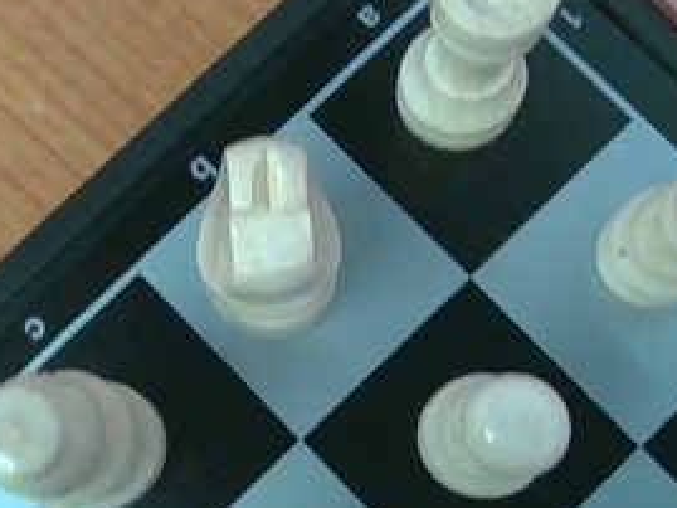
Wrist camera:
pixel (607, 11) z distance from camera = 14cm
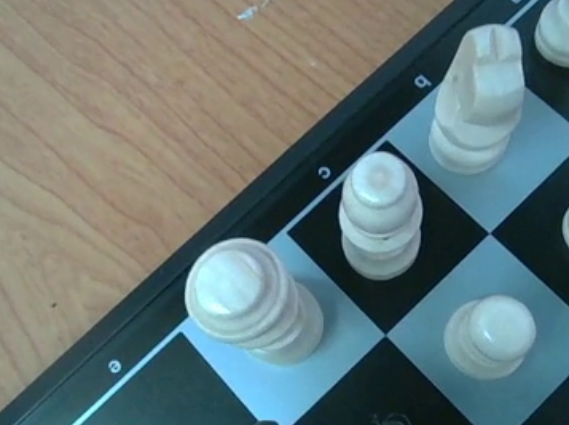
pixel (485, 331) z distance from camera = 10cm
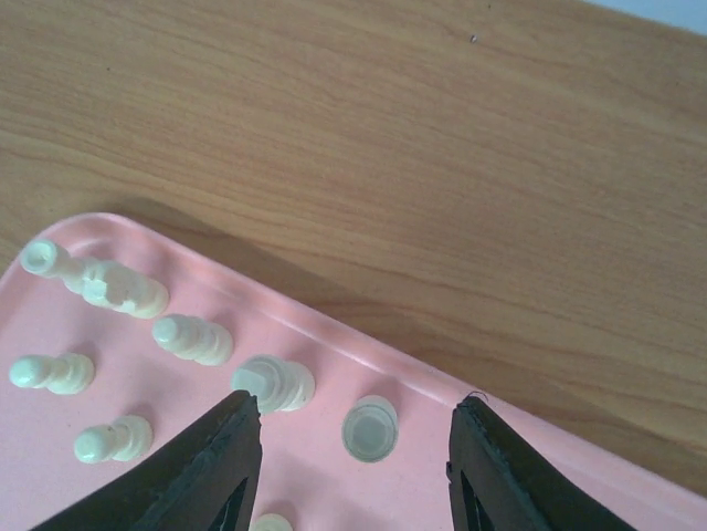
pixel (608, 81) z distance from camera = 19cm
